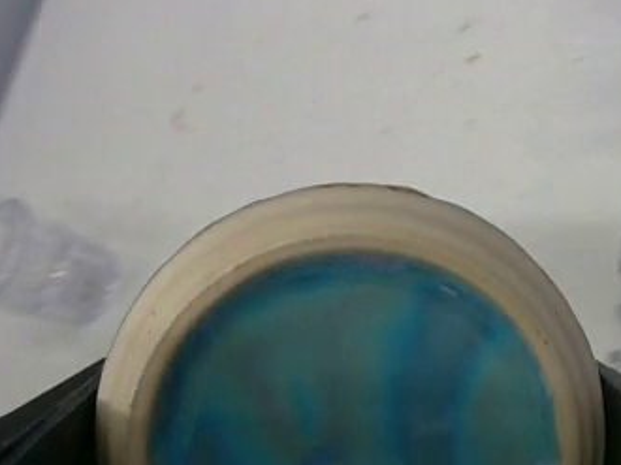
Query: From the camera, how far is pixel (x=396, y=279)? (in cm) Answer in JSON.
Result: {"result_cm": 11.2}
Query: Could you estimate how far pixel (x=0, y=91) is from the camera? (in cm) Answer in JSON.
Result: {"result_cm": 86.7}
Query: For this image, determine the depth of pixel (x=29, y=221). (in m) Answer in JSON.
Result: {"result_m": 0.547}
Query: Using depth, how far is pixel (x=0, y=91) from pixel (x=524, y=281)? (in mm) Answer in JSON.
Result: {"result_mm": 863}
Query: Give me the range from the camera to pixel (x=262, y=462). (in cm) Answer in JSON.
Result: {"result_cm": 11.7}
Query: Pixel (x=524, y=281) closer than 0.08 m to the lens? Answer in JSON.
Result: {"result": false}
